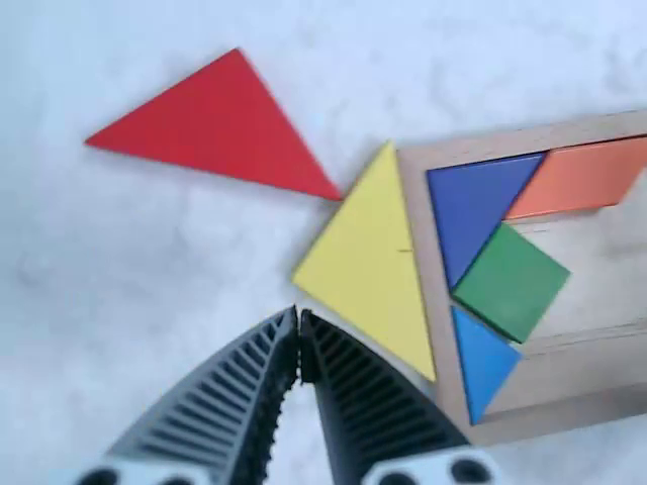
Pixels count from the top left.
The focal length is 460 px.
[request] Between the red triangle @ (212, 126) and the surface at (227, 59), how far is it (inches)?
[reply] 1.0 in
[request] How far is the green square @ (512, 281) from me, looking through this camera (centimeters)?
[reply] 18.1 cm
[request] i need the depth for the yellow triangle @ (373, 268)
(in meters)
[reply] 0.175 m
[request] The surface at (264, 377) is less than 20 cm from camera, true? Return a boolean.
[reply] True
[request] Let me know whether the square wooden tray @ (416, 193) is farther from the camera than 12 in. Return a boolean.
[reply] False
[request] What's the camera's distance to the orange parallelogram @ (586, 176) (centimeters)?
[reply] 18.3 cm
